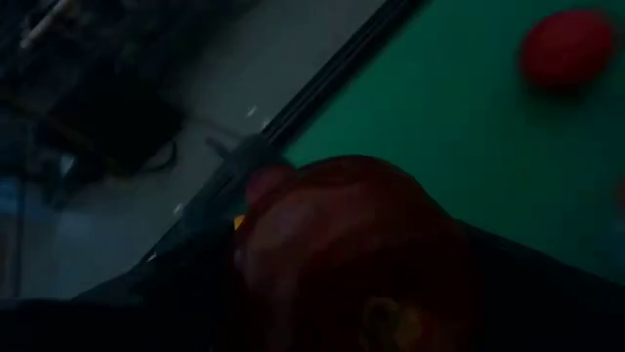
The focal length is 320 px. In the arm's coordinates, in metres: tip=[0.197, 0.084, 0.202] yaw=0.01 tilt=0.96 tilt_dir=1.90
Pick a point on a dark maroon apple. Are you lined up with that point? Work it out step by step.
Dark maroon apple: at (352, 254)
Where the gripper would land if lowered straight down: (344, 234)
Offset right in the picture ≈ 0.012 m
Offset up in the picture ≈ -0.017 m
Picture right, in the arm's axes = (cos(yaw), sin(yaw)) = (cos(0.01), sin(0.01)) = (1.000, 0.010)
Picture up, in the arm's axes = (-sin(yaw), cos(yaw)) = (-0.010, 1.000)
Move = offset right · picture right + offset up · picture up = 0.012 · (1.000, 0.010) + (-0.017) · (-0.010, 1.000) = (0.012, -0.017) m
New position = tip + move = (0.197, 0.084) + (0.012, -0.017) = (0.209, 0.067) m
Distance to move = √(0.012² + (-0.017)²) = 0.021 m
Lined up (within 0.02 m)? 0.021 ≥ 0.02, so no
